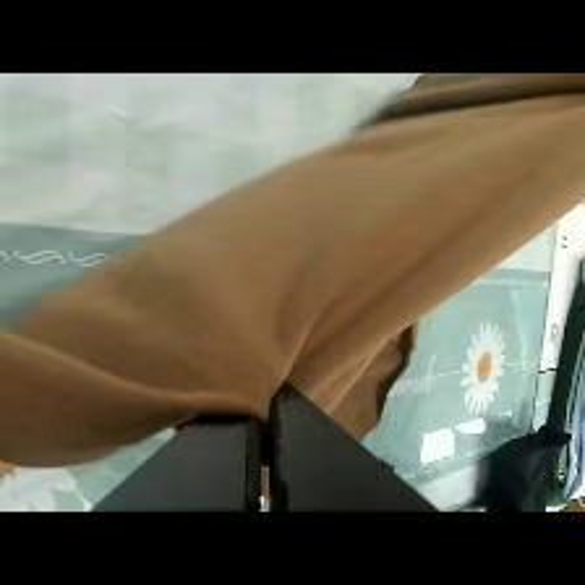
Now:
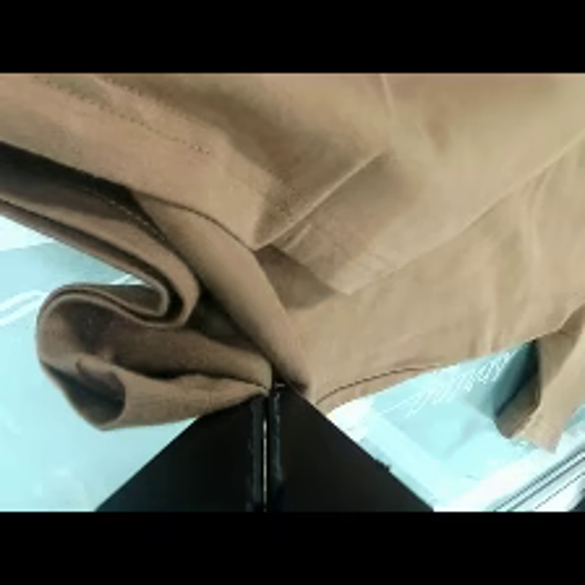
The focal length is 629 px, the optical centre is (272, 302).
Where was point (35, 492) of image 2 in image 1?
out of view
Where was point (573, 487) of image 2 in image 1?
out of view
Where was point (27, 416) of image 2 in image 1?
out of view
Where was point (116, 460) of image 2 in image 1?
out of view
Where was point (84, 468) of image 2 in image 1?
out of view
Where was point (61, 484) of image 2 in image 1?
out of view
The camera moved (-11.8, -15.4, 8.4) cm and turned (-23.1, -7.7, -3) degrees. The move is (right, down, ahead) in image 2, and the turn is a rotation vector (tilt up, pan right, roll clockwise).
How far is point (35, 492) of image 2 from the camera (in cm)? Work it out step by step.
In image 1: out of view, so can't triangulate
Depth: about 22.7 cm
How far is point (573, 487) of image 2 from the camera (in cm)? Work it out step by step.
In image 1: out of view, so can't triangulate
Depth: about 64.9 cm
